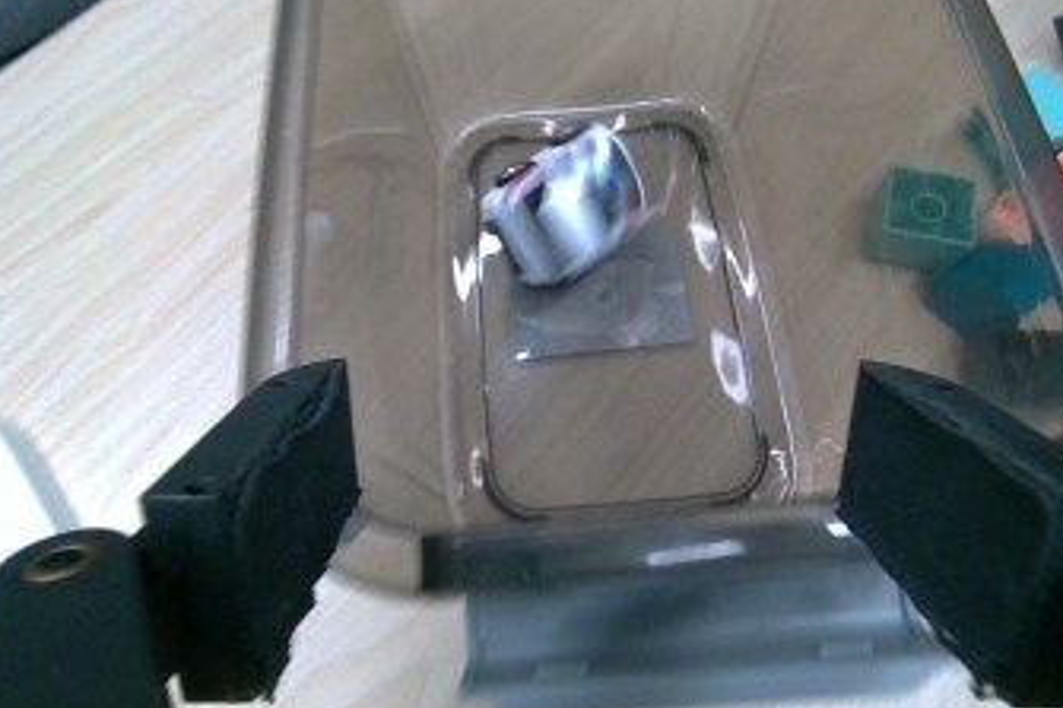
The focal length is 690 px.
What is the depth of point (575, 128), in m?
0.31
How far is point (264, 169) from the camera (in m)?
0.15
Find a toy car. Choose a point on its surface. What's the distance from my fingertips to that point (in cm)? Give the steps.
Where the fingertips would meet: at (598, 414), depth: about 11.4 cm
Toy car: at (566, 204), depth: about 25.6 cm
Ahead = object depth - fingertip depth = 25.6 - 11.4 = 14.2 cm
Right of the fingertips: about 0.0 cm
Down from the fingertips: about -6.8 cm
Straight-line distance = sqrt(ahead^2 + right^2 + down^2) = sqrt(14.2^2 + 0.0^2 + (-6.8)^2) = 15.7 cm
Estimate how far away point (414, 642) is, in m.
0.23
